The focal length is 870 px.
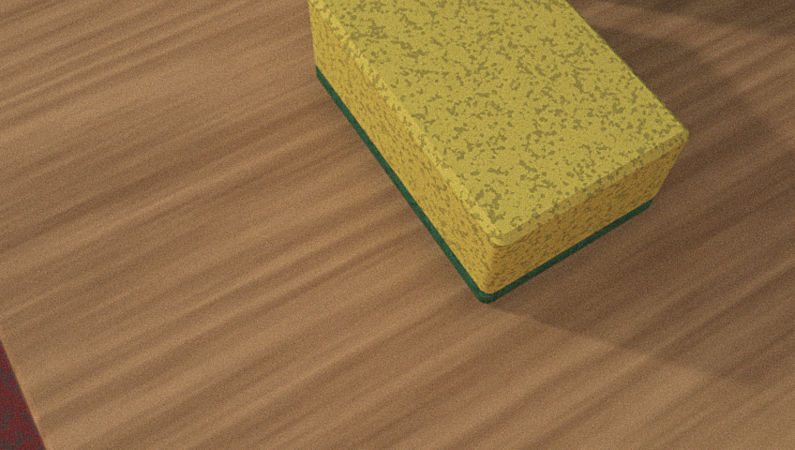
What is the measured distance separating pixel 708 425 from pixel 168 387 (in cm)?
13.7

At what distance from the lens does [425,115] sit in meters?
0.21

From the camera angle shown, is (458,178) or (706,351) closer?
(458,178)

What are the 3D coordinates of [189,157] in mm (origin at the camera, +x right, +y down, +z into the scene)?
(-61, -20, 254)

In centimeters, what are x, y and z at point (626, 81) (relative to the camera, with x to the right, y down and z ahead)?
(5.8, -3.7, 22.1)

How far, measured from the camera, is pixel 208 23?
0.28m

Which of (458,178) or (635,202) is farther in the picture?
(635,202)

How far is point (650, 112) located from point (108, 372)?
0.15 m

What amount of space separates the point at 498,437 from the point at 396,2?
116 millimetres

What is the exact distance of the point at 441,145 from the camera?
211 mm

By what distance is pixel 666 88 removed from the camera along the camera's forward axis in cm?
26.8

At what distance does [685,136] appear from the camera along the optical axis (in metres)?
0.21

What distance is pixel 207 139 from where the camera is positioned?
0.26 meters

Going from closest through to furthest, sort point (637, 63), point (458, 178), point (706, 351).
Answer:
point (458, 178)
point (706, 351)
point (637, 63)

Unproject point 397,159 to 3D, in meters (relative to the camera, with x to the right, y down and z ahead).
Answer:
(0.000, -0.018, 0.236)

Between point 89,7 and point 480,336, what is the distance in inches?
6.45

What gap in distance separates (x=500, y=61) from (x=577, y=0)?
7.5 cm

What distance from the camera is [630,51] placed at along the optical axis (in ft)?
0.90

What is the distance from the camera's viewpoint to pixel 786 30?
0.915 ft

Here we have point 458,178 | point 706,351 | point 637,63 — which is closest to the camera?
point 458,178

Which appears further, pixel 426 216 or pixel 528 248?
pixel 426 216

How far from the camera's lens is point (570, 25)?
229 millimetres

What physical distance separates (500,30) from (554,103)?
2.6 cm
